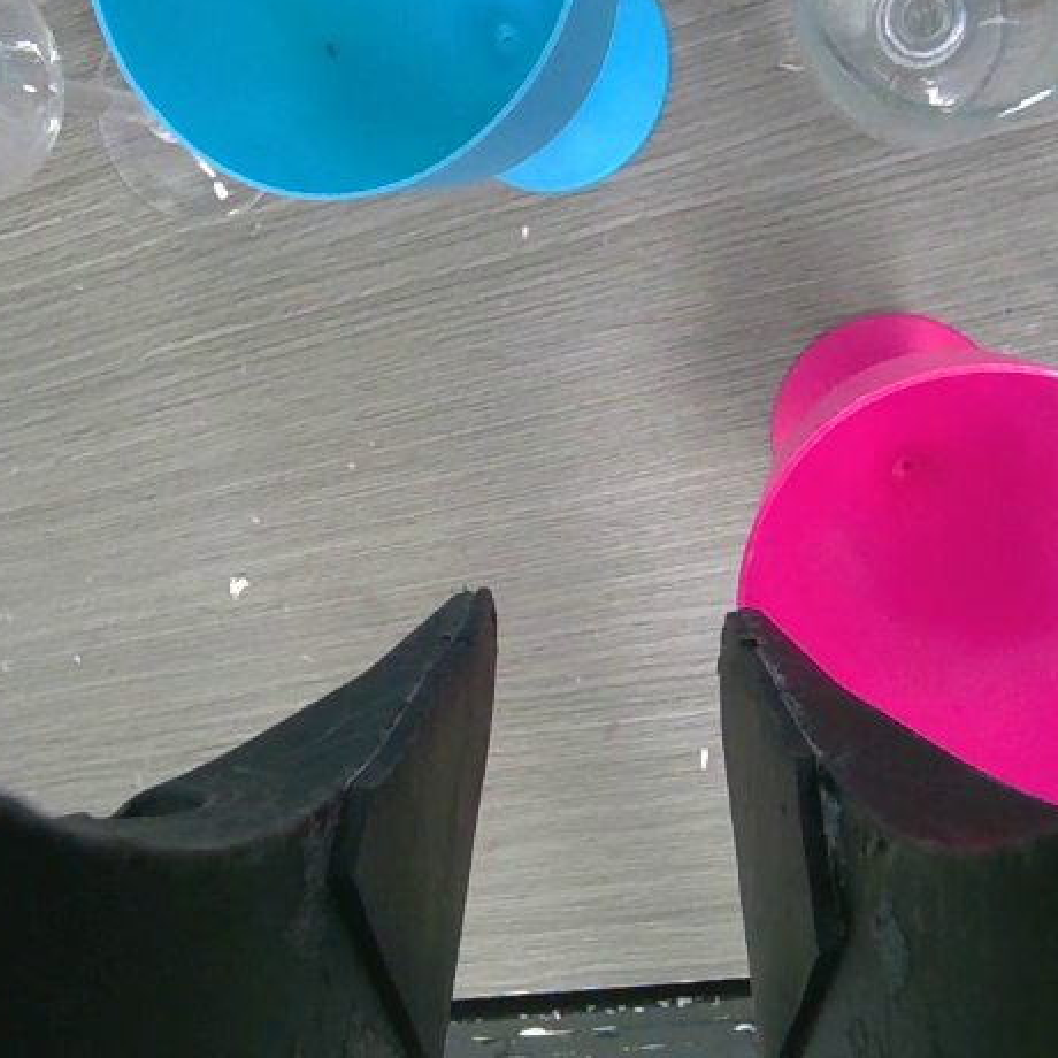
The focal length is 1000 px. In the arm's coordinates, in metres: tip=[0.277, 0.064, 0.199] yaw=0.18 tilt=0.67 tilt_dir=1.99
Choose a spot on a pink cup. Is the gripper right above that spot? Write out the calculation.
Pink cup: pixel (1006, 562)
Spot straight below the gripper: (717, 431)
Error right in the image: about 0.069 m
Error up in the image: about -0.002 m
Image right, in the arm's axes = (cos(yaw), sin(yaw)) = (cos(0.18), sin(0.18)) = (0.984, 0.179)
Image up, in the arm's axes = (-sin(yaw), cos(yaw)) = (-0.179, 0.984)
Move = error right * image right + error up * image up = 0.069 * (0.984, 0.179) + (-0.002) * (-0.179, 0.984) = (0.068, 0.010) m
New position = tip + move = (0.277, 0.064) + (0.068, 0.010) = (0.345, 0.074) m
Distance to move = sqrt(0.068^2 + 0.010^2) = 0.069 m
Lined up (within 0.02 m)? 0.069 >= 0.02, so no
